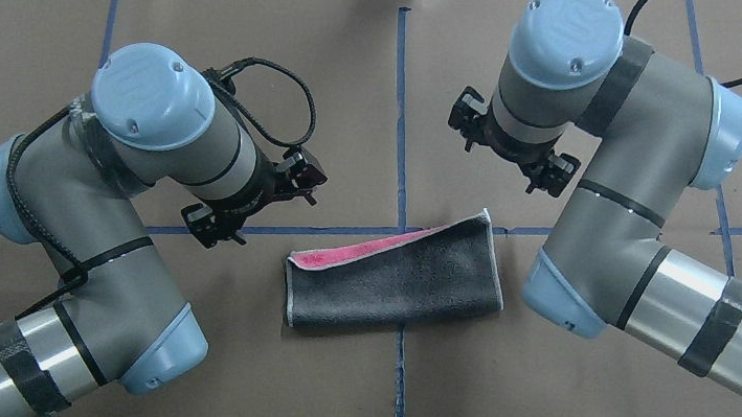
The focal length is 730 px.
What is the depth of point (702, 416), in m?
0.82
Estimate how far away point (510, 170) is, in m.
0.93
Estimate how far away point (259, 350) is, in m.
0.85
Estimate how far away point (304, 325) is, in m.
0.84
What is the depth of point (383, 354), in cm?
83.9
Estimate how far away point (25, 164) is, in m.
0.54
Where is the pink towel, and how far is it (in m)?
(448, 269), 0.877 m
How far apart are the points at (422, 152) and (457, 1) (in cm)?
25.0
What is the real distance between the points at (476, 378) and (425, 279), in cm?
13.3
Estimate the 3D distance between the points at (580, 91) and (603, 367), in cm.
37.6
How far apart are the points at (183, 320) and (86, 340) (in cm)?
7.3
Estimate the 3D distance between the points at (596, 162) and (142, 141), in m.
0.34
